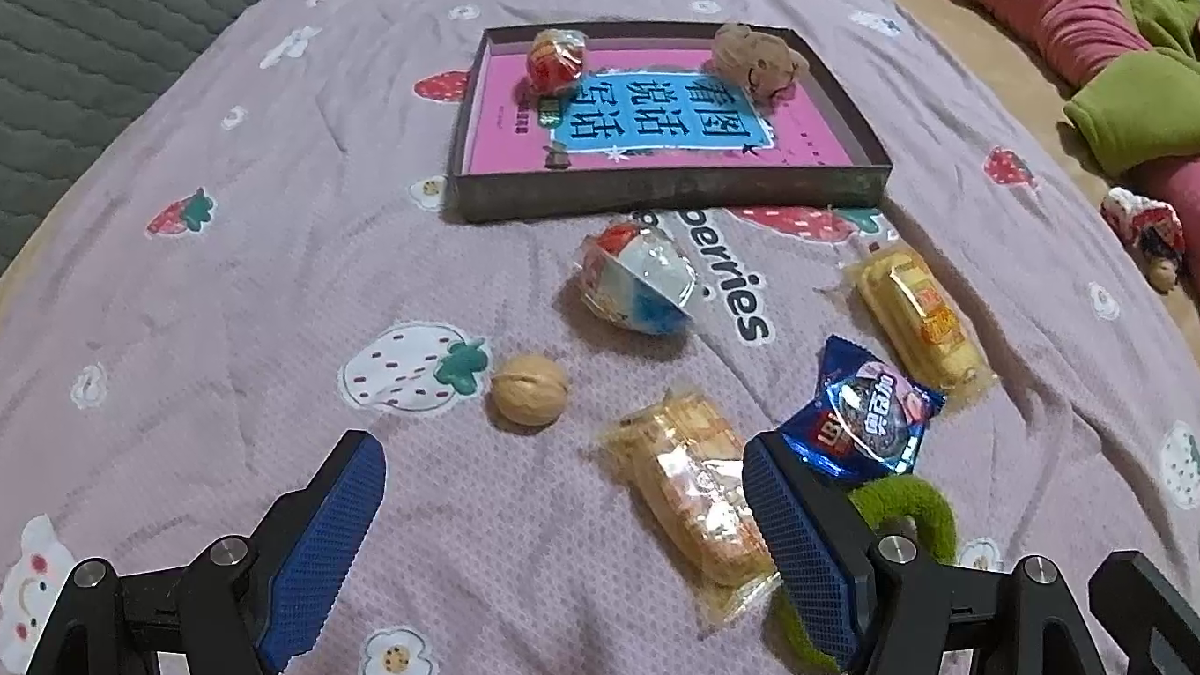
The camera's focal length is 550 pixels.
<question>Using a camera frame where z increases straight out from the lens, is the z value of the blue-white ball seen at 639,281 larger than that of the wrapped red candy seen at 558,59?</question>
<answer>No</answer>
<question>If this photo were flipped top-to-bottom, would the walnut seen at 529,390 be to the left or right of the brown plush seen at 758,59?</question>
<answer>Left</answer>
<question>If a sideways scanning beam hits the brown plush seen at 758,59 after the wrapped red candy seen at 558,59, is it travelling toward the left or right?</question>
<answer>Right</answer>
